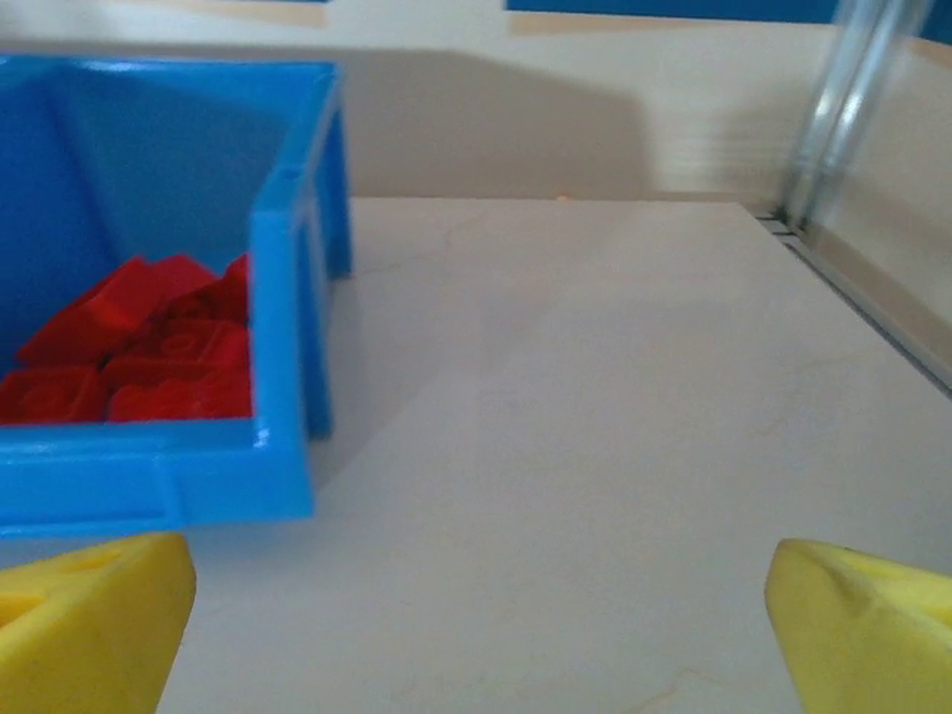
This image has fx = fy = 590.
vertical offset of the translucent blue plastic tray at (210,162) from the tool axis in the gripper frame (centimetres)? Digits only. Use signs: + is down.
-2.5

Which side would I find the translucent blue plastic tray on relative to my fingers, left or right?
left

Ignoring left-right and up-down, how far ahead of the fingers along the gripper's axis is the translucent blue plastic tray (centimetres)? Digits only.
25.5

